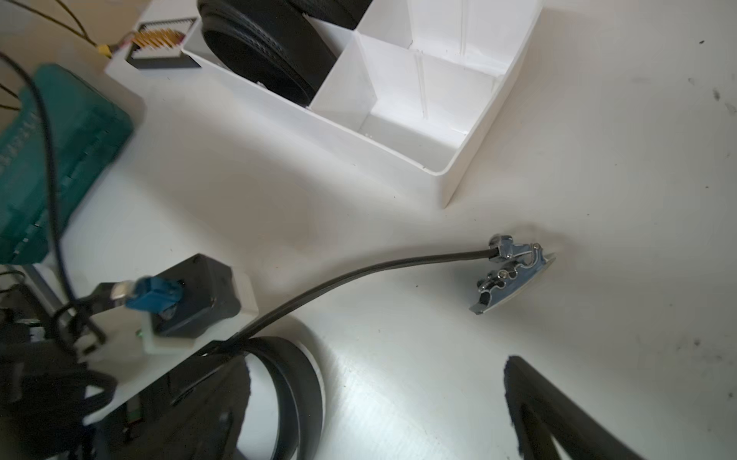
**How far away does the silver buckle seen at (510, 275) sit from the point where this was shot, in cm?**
21.3 centimeters.

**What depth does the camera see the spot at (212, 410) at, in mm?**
76 millimeters.

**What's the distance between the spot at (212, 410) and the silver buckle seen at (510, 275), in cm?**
21.3 centimeters.

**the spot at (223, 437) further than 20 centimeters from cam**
Nope.

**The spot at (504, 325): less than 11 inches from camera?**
Yep.

